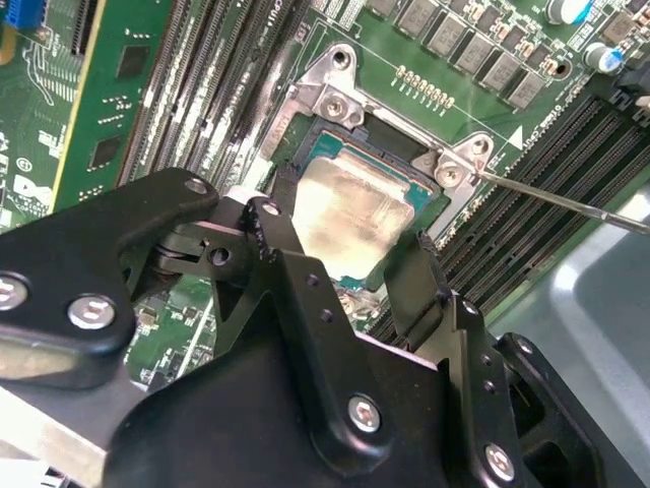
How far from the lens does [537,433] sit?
0.298ft

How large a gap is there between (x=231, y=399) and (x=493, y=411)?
50mm

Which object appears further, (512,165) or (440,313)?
(512,165)

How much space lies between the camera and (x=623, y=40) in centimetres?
11.9

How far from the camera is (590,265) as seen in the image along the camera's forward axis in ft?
0.518

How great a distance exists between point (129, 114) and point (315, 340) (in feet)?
0.319

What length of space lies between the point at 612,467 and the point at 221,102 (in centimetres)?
13.9

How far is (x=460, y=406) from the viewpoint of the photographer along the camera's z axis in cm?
7.6

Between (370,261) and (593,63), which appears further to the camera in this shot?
(370,261)

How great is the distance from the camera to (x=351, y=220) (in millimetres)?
146

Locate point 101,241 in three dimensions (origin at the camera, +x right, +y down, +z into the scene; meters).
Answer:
(-0.040, 0.000, 0.072)

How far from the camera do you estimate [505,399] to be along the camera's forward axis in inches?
3.28

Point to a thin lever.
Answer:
(569, 203)

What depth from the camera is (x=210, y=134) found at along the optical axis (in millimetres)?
136

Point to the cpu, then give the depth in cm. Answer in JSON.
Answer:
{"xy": [350, 214], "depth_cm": 14.5}

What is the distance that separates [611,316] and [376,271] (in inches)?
3.36

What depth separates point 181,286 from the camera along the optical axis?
176 mm

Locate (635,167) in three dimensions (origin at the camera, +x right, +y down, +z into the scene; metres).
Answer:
(0.110, -0.026, 0.140)
